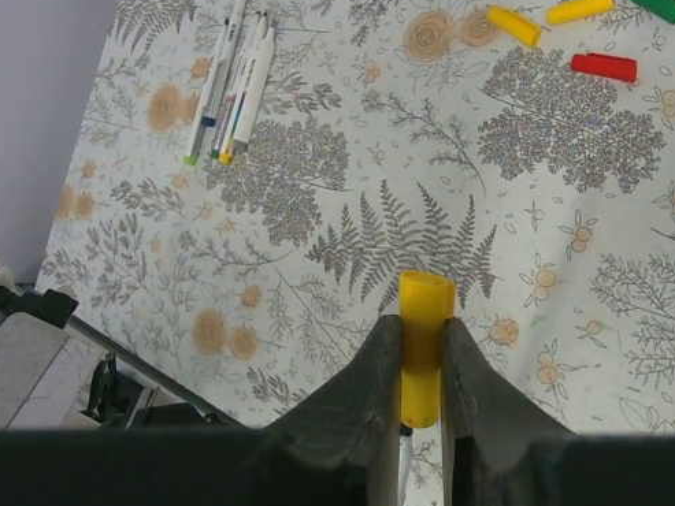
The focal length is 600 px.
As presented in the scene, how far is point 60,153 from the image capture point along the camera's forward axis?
71.2 centimetres

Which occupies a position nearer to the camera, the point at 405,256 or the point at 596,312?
the point at 596,312

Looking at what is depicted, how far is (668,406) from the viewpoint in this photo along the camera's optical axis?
0.317m

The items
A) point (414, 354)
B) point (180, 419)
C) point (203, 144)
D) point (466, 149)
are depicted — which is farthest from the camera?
point (203, 144)

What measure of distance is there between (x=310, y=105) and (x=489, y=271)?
206 mm

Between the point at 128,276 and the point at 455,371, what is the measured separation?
0.539 m

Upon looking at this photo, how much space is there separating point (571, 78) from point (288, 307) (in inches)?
10.69

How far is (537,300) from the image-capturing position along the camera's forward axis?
0.368 metres

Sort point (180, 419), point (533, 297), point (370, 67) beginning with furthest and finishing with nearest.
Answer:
point (370, 67) → point (533, 297) → point (180, 419)

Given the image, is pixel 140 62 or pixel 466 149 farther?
pixel 140 62

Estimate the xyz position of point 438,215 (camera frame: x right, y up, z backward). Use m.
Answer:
(0.072, 0.027, -0.414)

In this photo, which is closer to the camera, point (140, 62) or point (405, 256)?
point (405, 256)

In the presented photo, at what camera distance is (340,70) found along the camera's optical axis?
476 mm

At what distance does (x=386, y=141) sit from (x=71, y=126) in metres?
0.426

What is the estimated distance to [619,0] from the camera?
0.354 m

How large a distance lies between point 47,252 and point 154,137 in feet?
0.623

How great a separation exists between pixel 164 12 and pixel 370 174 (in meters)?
0.300

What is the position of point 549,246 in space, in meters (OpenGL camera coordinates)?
(0.136, 0.004, -0.366)

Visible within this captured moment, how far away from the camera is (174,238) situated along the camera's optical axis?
567 mm

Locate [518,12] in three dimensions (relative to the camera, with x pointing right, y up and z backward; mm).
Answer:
(121, 162, -387)

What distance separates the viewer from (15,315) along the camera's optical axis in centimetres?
15.6

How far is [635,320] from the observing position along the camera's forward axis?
0.331 meters

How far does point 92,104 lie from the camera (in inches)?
25.89
